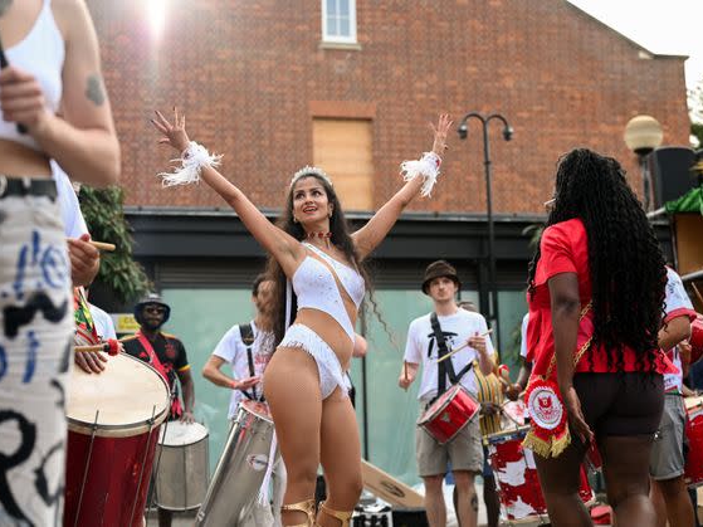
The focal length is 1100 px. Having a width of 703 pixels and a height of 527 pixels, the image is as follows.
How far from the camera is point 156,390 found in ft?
14.4

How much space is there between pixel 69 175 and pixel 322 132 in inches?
766

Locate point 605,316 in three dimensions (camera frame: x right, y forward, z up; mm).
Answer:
(1127, 4896, -234)

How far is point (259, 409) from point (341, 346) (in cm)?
196

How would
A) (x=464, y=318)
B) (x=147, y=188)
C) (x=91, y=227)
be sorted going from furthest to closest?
(x=147, y=188)
(x=91, y=227)
(x=464, y=318)

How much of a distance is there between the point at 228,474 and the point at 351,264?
212cm

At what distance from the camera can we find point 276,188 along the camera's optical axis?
21544mm

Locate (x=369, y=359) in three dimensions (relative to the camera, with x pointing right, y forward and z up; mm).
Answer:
(286, 17922, -1553)

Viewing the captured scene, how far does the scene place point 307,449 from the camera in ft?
17.1

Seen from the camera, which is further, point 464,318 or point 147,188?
point 147,188

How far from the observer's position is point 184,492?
31.0 ft

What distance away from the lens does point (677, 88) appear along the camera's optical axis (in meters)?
24.0

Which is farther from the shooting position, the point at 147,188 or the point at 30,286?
the point at 147,188

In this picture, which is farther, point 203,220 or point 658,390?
point 203,220

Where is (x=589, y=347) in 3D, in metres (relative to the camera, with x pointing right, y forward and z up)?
(1.05, 4.86, -0.37)

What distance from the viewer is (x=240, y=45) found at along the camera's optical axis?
868 inches

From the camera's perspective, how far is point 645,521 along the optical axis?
4.63 metres

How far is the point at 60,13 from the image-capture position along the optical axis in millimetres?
2612

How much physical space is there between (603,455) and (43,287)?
317 centimetres

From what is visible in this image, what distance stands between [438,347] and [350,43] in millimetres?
13700

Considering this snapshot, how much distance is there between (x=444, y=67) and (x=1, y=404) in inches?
841

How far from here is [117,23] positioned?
21586 millimetres

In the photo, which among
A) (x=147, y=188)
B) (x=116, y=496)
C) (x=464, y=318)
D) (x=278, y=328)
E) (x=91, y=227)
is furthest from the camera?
(x=147, y=188)
